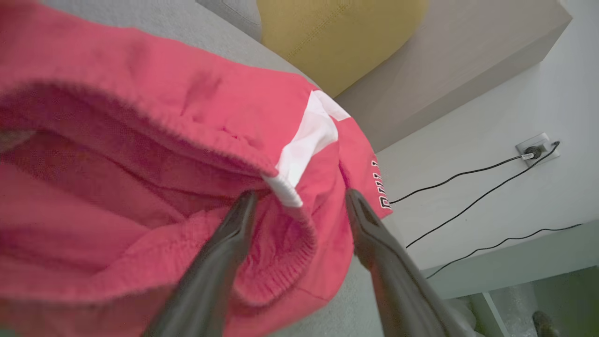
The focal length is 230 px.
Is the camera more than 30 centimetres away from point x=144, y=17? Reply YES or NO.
NO.
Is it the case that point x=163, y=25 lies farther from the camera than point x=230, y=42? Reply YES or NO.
NO.
